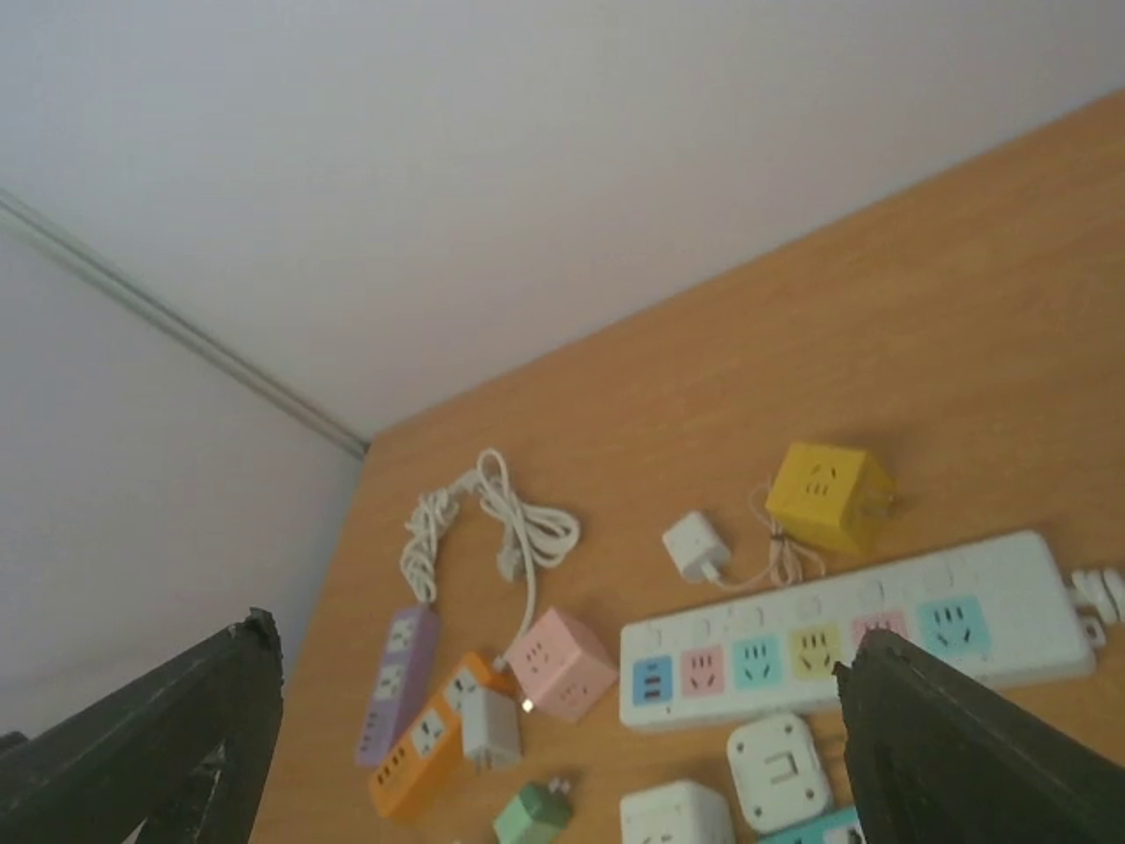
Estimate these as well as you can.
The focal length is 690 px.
the yellow cube socket seen at (830, 500) est. width ... 80 mm.
the orange plastic power strip distance from lens ... 614 mm.
d(the yellow cube socket seen at (830, 500), the orange plastic power strip seen at (419, 763)) ... 426 mm.
the pink cube seen at (565, 669) range from camera ... 535 mm.
